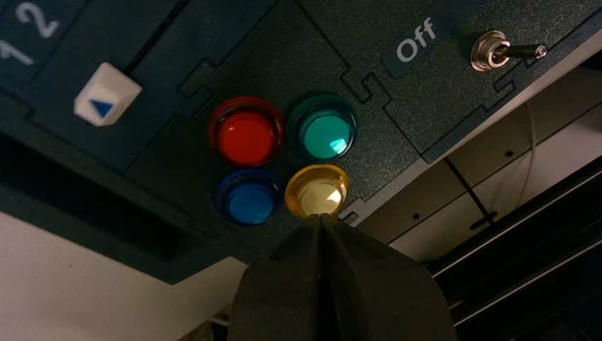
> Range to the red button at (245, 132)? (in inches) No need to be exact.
5 in.
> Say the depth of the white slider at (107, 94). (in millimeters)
100 mm.
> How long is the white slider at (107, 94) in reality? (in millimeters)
20 mm.
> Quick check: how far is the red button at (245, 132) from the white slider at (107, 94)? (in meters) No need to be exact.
0.05 m.
